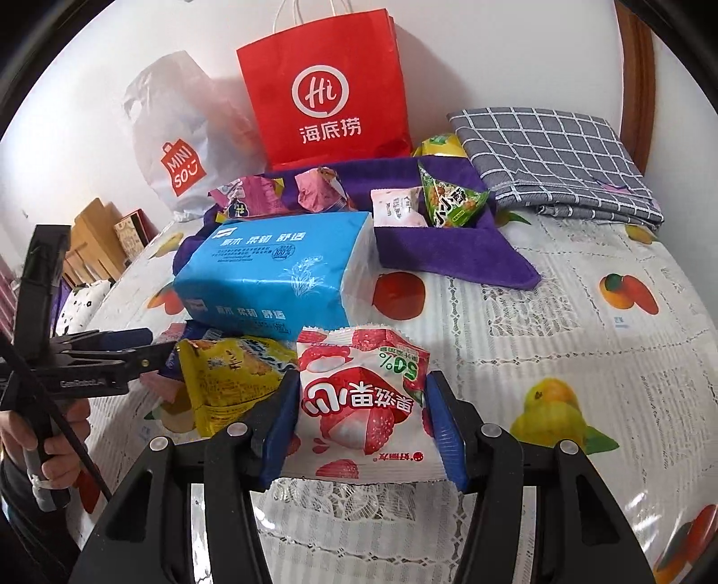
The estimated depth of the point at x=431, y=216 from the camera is 23.9 centimeters.
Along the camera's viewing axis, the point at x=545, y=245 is 23.1 centimeters out.
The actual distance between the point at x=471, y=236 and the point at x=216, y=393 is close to 20.4 centimeters.
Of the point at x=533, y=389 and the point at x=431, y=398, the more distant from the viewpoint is the point at x=533, y=389.
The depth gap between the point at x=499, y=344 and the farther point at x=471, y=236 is 3.0 centimeters.
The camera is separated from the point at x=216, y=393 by 12.8 centimeters.
